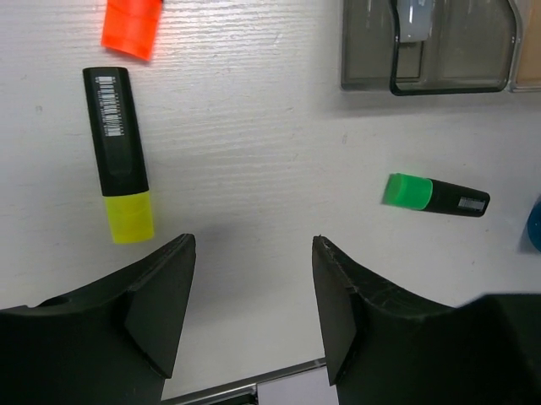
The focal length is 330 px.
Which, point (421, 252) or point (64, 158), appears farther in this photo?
point (421, 252)

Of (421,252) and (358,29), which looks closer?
(358,29)

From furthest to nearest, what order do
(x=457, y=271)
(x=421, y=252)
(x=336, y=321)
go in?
(x=457, y=271), (x=421, y=252), (x=336, y=321)

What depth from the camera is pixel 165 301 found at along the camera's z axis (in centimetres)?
10.6

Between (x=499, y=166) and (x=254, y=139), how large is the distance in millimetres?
232

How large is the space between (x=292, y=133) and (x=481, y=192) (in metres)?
0.185

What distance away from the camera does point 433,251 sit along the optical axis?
1.010ft

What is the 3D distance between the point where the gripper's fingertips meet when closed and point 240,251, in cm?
10.5

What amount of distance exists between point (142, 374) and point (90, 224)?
154 millimetres

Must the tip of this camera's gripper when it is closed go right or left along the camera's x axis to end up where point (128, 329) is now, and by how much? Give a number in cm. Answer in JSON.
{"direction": "left", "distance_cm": 2.7}

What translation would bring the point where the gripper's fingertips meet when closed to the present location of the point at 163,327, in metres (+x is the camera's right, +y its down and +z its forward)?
(-0.027, 0.022, -0.045)

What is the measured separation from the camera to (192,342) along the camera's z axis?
0.868ft

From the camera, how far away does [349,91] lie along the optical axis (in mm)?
237

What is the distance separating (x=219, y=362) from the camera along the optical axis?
0.278 meters

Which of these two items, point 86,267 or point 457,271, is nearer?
point 86,267

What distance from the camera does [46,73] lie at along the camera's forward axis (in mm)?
183

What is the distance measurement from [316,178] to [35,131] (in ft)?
0.602

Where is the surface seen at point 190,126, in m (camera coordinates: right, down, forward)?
(-0.047, -0.051, 0.214)

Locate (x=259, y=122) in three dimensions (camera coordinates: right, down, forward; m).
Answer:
(-0.003, -0.056, 0.226)

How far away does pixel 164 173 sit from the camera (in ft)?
0.716

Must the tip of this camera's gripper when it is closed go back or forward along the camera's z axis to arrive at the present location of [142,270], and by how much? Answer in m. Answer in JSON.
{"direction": "back", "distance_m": 0.051}

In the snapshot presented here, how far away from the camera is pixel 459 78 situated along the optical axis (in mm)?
259

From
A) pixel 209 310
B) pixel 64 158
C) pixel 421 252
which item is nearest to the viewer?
pixel 64 158

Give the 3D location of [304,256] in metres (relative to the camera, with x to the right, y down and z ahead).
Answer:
(0.033, 0.042, 0.269)

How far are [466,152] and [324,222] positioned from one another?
0.141 metres

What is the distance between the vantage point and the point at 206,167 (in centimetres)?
22.5

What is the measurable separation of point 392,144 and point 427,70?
60mm
